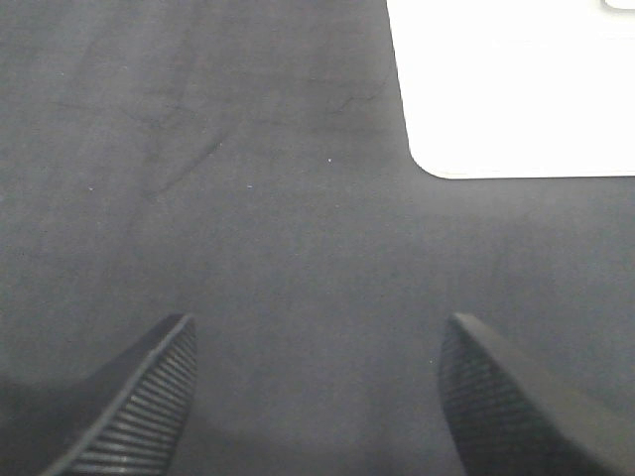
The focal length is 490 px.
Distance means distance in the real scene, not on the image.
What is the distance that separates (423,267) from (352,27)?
0.276 metres

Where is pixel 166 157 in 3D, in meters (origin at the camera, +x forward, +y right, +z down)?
(0.414, -0.126, -0.053)

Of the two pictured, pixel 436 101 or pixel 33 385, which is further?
pixel 436 101

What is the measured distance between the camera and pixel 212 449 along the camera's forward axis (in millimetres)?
296

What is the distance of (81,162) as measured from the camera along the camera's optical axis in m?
0.411

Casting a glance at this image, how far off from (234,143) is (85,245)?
0.142 metres

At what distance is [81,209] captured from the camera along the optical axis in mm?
386

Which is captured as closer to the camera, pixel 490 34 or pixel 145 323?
pixel 145 323

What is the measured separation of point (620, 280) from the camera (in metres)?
0.354

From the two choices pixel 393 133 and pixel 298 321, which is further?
pixel 393 133

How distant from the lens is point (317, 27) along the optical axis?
1.659 ft

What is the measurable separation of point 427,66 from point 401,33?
0.054m

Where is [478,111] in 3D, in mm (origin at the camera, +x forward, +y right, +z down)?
(439, 141, -96)

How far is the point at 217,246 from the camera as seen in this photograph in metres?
0.369

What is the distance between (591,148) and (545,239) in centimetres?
10.5

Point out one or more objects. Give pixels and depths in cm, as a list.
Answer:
- white bin (516,89): 45.3 cm

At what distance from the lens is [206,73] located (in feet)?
1.539

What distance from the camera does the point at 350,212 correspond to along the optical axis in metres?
0.385
